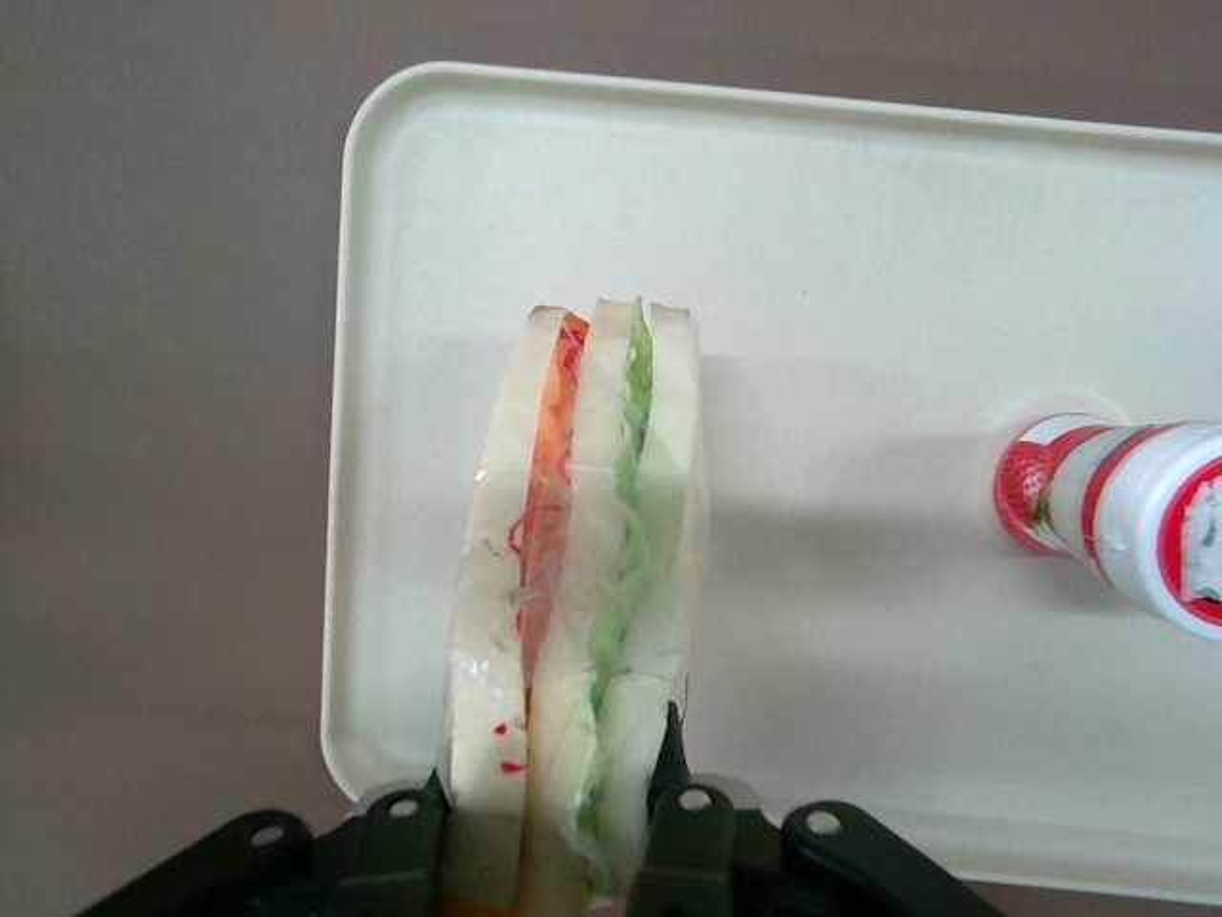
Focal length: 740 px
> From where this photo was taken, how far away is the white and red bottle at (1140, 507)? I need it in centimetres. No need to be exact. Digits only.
18
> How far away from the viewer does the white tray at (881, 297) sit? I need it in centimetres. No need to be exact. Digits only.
25
